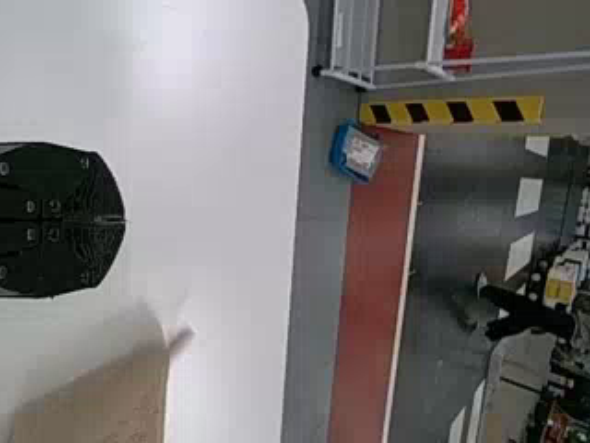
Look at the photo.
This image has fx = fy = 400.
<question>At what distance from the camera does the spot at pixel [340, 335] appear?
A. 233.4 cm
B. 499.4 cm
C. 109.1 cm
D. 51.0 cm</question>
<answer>A</answer>
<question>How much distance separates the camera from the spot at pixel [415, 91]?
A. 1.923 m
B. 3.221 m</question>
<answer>A</answer>
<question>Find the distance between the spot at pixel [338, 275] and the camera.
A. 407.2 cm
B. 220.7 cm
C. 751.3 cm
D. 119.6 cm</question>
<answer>B</answer>
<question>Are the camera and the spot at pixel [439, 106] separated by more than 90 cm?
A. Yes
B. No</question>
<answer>A</answer>
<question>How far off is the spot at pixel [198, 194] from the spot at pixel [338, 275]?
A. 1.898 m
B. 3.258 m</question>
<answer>A</answer>
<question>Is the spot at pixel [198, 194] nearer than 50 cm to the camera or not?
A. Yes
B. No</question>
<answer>A</answer>
